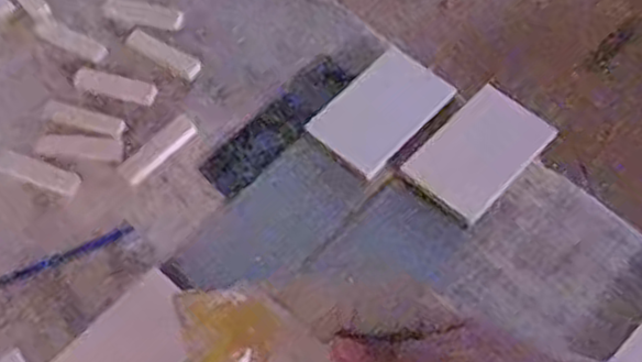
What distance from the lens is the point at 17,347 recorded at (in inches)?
29.48

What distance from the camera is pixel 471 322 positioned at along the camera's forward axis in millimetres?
729

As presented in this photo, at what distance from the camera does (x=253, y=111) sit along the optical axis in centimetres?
85.0

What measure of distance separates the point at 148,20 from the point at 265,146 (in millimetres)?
228

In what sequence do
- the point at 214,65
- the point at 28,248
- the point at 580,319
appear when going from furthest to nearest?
1. the point at 214,65
2. the point at 28,248
3. the point at 580,319

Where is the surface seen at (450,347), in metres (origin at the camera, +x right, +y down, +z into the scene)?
(0.113, 0.145, 0.718)

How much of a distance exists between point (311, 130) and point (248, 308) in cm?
19.8

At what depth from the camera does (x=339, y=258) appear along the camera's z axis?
2.496ft

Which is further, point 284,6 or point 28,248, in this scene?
point 284,6

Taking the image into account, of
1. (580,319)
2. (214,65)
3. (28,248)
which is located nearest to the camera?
(580,319)

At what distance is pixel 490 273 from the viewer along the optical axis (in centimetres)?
75.5

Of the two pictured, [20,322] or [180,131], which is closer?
[20,322]

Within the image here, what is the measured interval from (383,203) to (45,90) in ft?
1.271

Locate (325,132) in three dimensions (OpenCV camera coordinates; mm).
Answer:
(5, -49, 826)

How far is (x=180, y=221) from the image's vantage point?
79.3 cm

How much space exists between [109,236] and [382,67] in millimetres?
323

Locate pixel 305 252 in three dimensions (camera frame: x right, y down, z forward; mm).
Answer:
(-15, 67, 767)

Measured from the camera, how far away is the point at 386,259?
75.9 cm

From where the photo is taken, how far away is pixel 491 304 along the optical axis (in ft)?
2.424

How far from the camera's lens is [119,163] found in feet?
2.729

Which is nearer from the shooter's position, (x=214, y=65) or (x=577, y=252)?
(x=577, y=252)

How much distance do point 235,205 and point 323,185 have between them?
8.7 cm

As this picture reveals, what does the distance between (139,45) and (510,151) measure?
420mm
